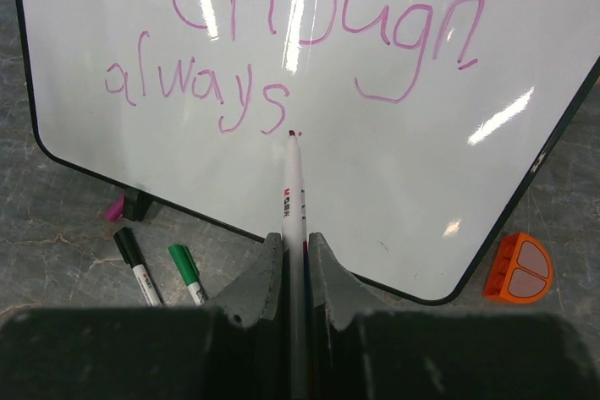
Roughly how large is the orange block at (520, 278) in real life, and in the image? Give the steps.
Physical size ≈ 6.1 cm
Edge pixels: (512, 302), (534, 239)
Size in the image = √((534 − 512)² + (302 − 239)²) = 67 px
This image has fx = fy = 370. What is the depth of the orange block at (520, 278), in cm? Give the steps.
Depth = focal length × physical size / size in the image = 370 × 6.1 / 67 = 33.7 cm
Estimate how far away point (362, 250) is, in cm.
31.1
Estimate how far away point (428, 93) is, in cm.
24.4
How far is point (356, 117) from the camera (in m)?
0.264
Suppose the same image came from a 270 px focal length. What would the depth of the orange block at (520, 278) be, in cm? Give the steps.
Depth = focal length × physical size / size in the image = 270 × 6.1 / 67 = 24.6 cm
